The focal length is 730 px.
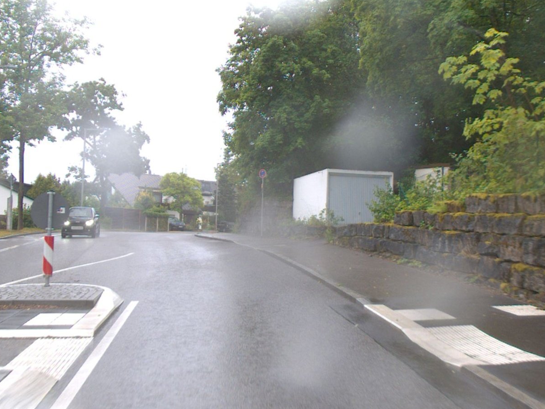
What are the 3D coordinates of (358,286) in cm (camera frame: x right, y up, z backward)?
(139, -127, -1191)

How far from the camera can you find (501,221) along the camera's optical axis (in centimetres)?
1287

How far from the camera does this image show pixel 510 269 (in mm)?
11953

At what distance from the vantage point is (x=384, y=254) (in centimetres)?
1813

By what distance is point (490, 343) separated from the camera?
7533 millimetres

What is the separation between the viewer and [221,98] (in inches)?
1556

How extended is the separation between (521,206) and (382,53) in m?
12.0

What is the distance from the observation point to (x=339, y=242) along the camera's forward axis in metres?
22.5

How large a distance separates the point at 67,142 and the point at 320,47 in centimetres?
2743

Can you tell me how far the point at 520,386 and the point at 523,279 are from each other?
602 centimetres

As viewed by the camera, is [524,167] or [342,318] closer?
[342,318]

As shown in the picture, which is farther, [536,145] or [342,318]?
[536,145]

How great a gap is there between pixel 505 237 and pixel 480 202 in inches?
74.6

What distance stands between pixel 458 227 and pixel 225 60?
93.3ft

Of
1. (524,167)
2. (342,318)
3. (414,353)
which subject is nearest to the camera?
(414,353)

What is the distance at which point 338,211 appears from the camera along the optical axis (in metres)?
31.2

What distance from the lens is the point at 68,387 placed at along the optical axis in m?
5.94

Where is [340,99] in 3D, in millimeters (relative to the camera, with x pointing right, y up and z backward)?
(3371, 4982, -36368)

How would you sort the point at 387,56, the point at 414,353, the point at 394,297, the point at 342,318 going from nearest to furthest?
the point at 414,353, the point at 342,318, the point at 394,297, the point at 387,56

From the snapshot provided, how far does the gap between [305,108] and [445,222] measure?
21.2 metres

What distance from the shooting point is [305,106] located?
119 ft

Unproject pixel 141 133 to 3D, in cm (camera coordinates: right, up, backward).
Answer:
(-1209, 624, -6827)

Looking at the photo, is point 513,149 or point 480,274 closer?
point 480,274
